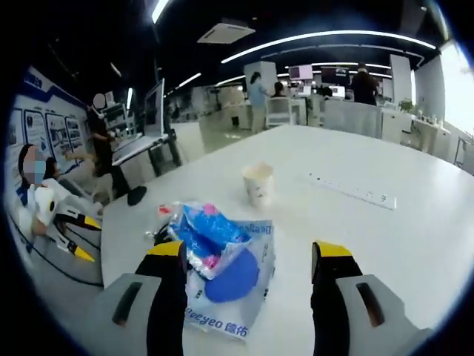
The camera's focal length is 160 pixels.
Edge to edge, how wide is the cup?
56 millimeters
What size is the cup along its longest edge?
92 millimeters
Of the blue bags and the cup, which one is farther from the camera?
the cup
